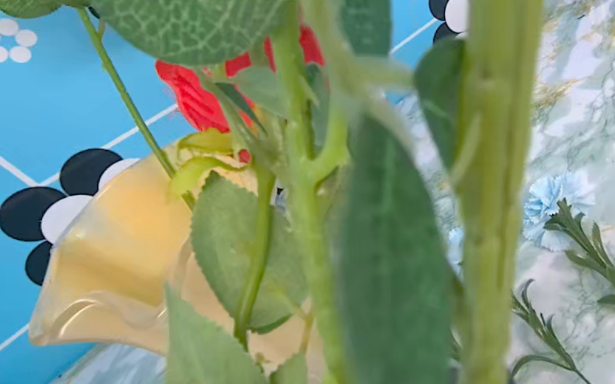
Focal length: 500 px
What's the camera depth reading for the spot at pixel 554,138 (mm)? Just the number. 498
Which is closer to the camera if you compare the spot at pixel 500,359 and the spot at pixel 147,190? spot at pixel 500,359
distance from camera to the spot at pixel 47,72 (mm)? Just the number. 549
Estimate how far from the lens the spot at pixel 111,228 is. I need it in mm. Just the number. 388
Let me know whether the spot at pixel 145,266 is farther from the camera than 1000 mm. nope
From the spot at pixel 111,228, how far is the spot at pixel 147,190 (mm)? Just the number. 31
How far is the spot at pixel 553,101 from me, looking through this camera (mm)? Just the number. 534
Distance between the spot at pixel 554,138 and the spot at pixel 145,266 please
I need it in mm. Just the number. 395
